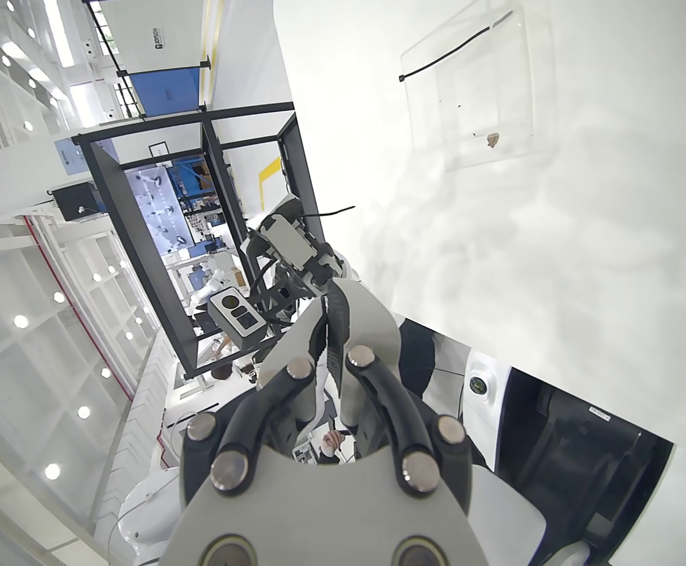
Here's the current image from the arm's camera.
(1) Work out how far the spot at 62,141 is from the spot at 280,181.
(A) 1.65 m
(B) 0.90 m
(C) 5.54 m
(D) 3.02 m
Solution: (D)
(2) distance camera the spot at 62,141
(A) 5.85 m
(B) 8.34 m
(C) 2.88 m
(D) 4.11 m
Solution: (C)
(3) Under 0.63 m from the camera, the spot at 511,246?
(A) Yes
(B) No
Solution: (A)
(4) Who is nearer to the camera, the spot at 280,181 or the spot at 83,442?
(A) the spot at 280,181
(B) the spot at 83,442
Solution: (A)
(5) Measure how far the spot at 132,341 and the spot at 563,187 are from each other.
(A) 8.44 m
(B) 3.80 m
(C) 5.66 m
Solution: (C)
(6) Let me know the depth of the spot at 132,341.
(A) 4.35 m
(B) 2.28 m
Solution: (A)
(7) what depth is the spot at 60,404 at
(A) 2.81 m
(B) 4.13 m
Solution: (A)
